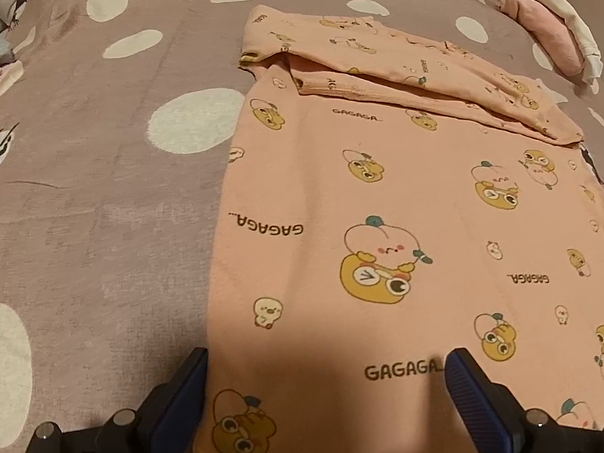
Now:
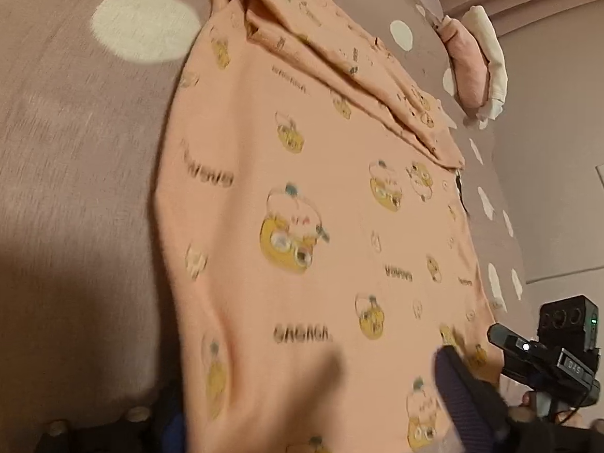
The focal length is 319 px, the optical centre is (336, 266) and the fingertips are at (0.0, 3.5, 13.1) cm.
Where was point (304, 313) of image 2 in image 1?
[404, 348]
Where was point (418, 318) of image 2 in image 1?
[564, 325]
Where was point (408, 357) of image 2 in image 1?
[553, 375]
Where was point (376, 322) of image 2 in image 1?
[505, 340]
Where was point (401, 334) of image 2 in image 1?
[541, 349]
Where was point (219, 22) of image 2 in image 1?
[259, 91]
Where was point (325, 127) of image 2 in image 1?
[408, 146]
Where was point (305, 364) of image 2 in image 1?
[405, 403]
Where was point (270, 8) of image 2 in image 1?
[308, 58]
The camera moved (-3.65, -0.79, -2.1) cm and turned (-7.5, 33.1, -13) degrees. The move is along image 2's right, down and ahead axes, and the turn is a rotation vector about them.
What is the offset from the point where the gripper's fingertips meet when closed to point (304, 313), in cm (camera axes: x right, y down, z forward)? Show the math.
Same point in image 1: (404, 348)
Lens distortion: small
Without the rotation = (404, 348) rotated by (7.5, -33.1, 13) degrees = (198, 299)
Parallax in x = 198 − 304 = -106 px
Pixels from centre = 198 − 336 = -138 px
Depth = (focal length × move right − pixels from centre × move ahead) ÷ parallax = (319 × (-3.65) − (-138) × (-2.1)) ÷ (-106) = (-1164.35 − 289.8) ÷ (-106) = -1454.15 ÷ (-106) = 13.7 cm
Right of the camera = (x − centre x) × depth ÷ focal length = (304 − 336) × 13.7 ÷ 319 = -1.4 cm
Down from the camera = (y − centre y) × depth ÷ focal length = (313 − 266) × 13.7 ÷ 319 = 2.0 cm
Offset = (right, down, depth) − fingertips = (-1.4, 2.0, 13.7) − (0.0, 3.5, 13.1) = (-1.4, -1.5, 0.6) cm
Would the fingertips close on that exact spot? maybe
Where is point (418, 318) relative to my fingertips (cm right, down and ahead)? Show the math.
Same point in image 1: (564, 325)
Lens distortion: too large to triangulate
Estimated depth ≈ 21.9 cm
Right of the camera ≈ 5.8 cm
Down from the camera ≈ 3.7 cm
Offset = (right, down, depth) − fingertips = (5.8, 3.7, 21.9) − (0.0, 3.5, 13.1) = (5.8, 0.2, 8.8) cm
Would the fingertips close on that exact spot? no
